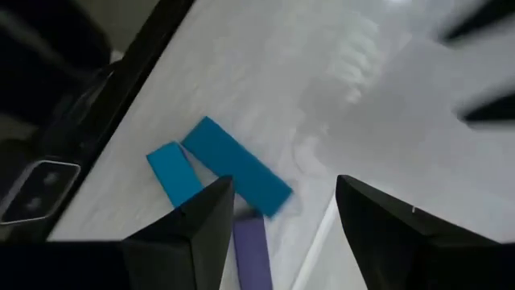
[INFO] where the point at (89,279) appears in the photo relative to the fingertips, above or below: below
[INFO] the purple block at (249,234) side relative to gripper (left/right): left
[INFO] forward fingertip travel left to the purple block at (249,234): 65 mm
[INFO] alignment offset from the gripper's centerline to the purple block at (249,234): left 16 mm / down 76 mm
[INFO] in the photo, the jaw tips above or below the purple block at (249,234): above
